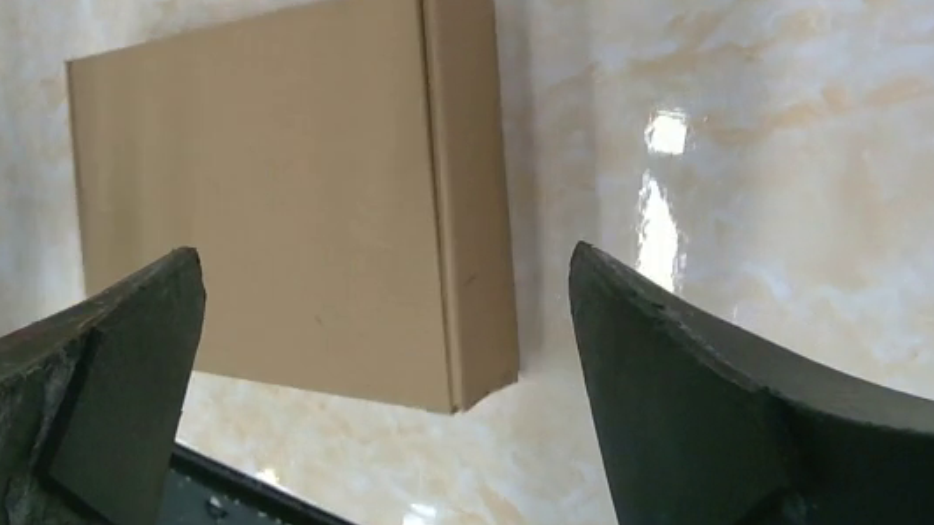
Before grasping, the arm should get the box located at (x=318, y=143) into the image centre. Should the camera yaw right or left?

Left.

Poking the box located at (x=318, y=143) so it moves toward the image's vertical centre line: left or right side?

Left.

